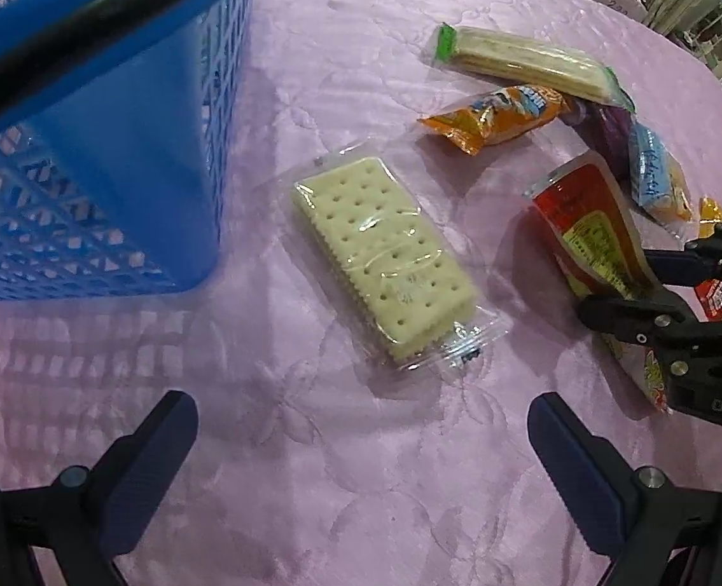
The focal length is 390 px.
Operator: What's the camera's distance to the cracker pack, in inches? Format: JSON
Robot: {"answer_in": 5.5}
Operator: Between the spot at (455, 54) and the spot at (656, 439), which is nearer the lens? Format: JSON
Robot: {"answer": "spot at (656, 439)"}
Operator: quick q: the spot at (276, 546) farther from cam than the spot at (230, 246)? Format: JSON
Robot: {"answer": false}
